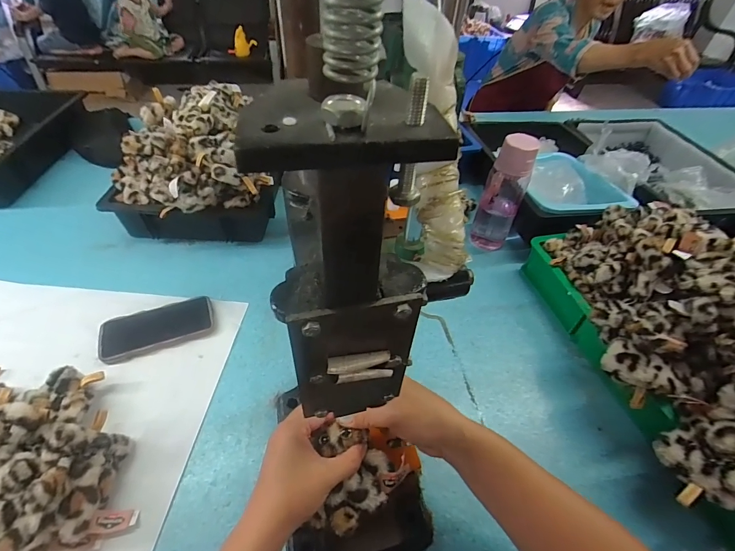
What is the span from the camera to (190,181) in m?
0.628

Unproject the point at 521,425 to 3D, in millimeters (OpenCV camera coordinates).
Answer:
(220, 214, 508)

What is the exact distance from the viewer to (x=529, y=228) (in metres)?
0.795

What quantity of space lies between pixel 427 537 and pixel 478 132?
3.160 feet

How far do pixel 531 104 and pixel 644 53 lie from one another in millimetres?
644

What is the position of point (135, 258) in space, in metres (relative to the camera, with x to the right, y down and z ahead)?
(-0.477, -0.034, 0.735)

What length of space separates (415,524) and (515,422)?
0.200m

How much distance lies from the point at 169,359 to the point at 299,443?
1.059 feet

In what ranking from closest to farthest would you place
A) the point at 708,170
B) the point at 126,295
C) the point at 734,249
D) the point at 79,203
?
the point at 734,249 < the point at 126,295 < the point at 79,203 < the point at 708,170

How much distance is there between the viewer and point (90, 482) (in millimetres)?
405

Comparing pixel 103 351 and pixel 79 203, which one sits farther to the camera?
pixel 79 203

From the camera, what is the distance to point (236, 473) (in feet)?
1.492

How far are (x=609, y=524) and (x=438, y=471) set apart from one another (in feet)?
0.692

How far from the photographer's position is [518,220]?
2.649 ft

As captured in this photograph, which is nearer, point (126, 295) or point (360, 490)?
point (360, 490)

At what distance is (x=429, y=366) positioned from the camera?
570 millimetres

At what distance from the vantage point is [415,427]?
1.194 feet

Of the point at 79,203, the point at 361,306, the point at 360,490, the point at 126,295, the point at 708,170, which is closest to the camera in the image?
the point at 361,306

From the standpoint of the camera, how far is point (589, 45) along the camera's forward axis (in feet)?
3.456

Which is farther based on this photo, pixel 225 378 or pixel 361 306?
pixel 225 378

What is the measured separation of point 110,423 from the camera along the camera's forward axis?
48.5 centimetres

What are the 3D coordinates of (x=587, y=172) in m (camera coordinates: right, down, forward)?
(0.532, -0.250, 0.861)

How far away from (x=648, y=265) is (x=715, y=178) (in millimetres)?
698
